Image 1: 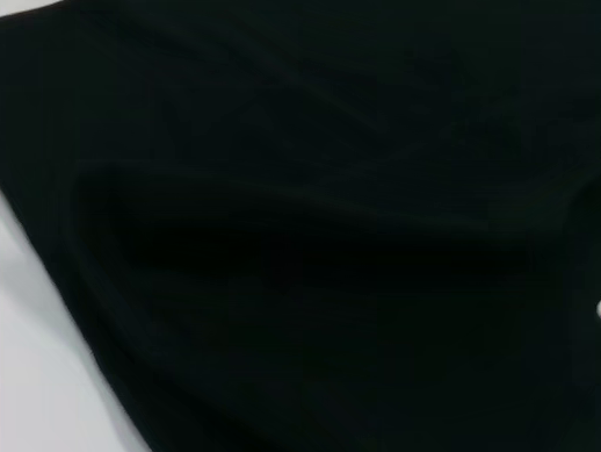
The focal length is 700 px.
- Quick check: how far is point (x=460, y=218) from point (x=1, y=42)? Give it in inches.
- roughly 11.4 inches
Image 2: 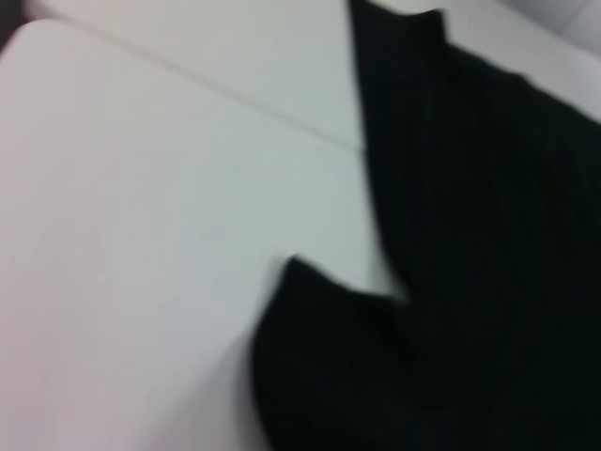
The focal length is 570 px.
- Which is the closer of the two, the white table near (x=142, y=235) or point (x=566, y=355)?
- the white table near (x=142, y=235)
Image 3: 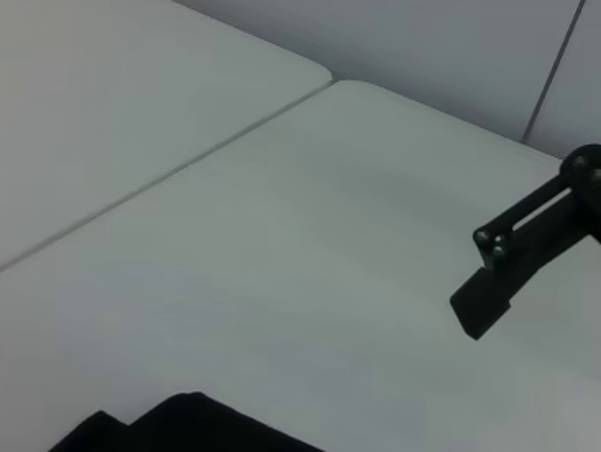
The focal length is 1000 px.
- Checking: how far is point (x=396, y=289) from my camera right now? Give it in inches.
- roughly 22.7 inches
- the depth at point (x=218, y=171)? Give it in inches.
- roughly 25.5 inches
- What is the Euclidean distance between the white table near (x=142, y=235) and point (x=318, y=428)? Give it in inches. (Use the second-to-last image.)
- roughly 4.8 inches
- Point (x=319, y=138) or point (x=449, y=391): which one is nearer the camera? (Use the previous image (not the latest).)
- point (x=449, y=391)
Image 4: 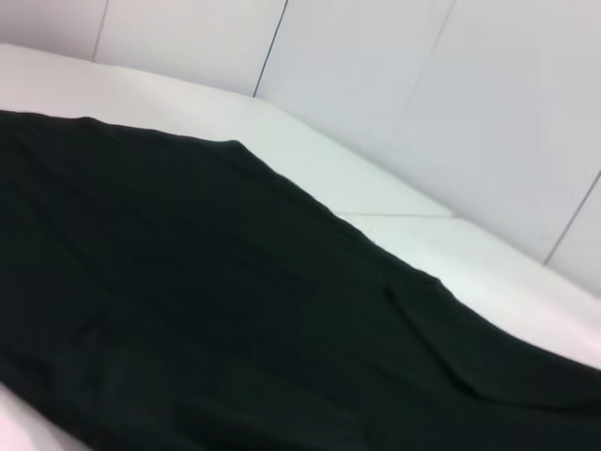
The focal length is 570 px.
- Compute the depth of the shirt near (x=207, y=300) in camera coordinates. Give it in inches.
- roughly 17.0 inches
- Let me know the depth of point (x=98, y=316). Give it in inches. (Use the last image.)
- roughly 14.4 inches
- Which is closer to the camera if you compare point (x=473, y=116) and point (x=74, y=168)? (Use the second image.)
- point (x=74, y=168)
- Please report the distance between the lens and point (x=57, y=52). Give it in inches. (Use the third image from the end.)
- roughly 13.1 inches
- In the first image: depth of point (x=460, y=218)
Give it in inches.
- roughly 12.4 inches
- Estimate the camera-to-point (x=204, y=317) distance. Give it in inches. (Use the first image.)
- roughly 10.7 inches
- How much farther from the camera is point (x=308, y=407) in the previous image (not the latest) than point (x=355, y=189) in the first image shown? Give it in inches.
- 4.9 inches
